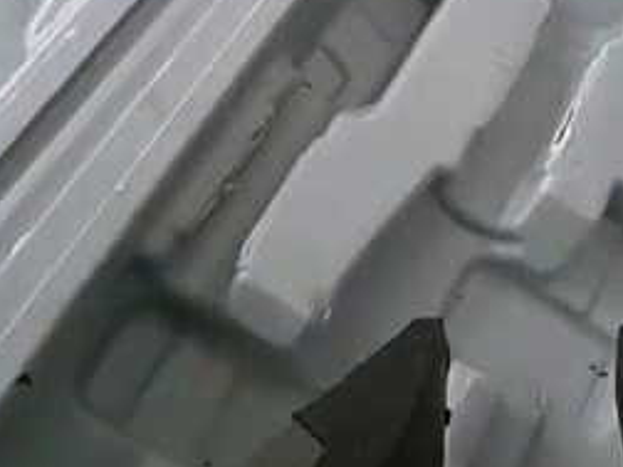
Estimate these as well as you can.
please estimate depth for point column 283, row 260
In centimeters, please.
Approximately 11 centimeters.
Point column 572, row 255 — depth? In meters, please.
Approximately 0.13 meters.
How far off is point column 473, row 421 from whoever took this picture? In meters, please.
Approximately 0.11 meters.
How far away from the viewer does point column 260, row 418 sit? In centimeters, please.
Approximately 11 centimeters.
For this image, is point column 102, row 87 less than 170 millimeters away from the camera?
Yes.
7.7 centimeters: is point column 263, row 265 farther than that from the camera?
Yes.
